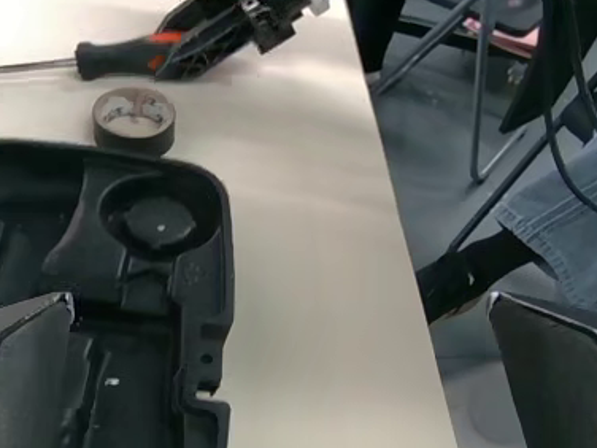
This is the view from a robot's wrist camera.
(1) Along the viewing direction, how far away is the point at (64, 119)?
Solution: 345 millimeters.
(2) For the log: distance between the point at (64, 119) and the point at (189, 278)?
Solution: 140 millimeters.
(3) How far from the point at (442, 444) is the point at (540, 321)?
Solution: 195 millimeters.
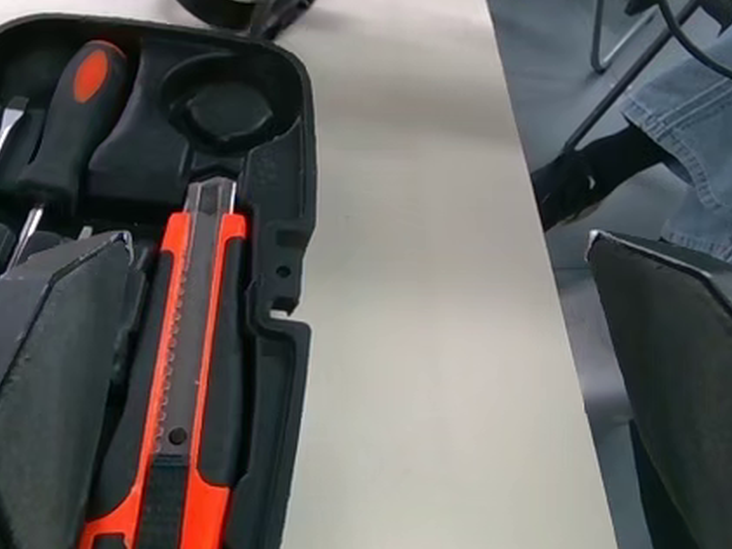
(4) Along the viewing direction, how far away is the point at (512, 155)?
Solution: 318 millimeters.
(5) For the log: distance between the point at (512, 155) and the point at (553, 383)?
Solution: 113 millimeters.
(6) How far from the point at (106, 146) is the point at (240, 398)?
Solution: 112 millimeters.
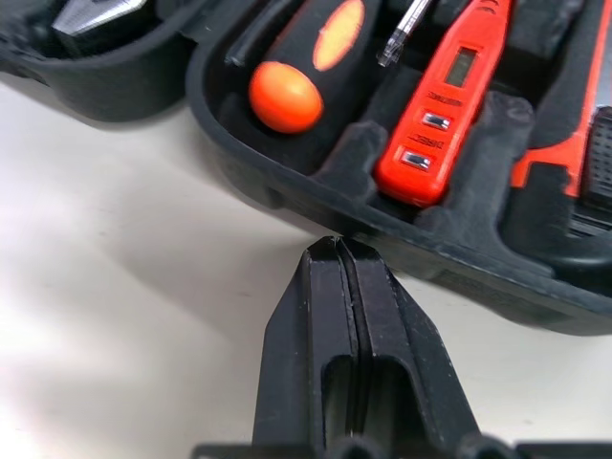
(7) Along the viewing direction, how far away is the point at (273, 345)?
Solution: 62 millimeters.
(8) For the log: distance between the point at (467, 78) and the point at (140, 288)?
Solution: 107 millimeters.
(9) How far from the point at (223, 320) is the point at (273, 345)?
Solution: 39 millimeters.
